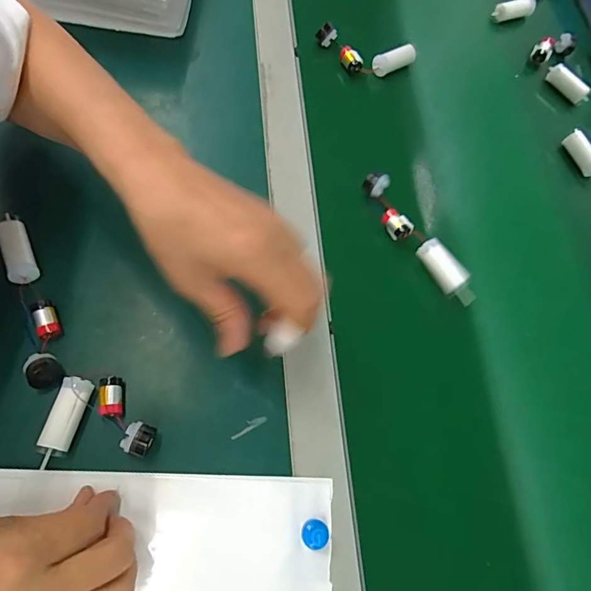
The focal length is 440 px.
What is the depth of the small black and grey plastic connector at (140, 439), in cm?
30.9
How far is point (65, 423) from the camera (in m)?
0.30
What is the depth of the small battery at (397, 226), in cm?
40.6
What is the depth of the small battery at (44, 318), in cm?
33.2
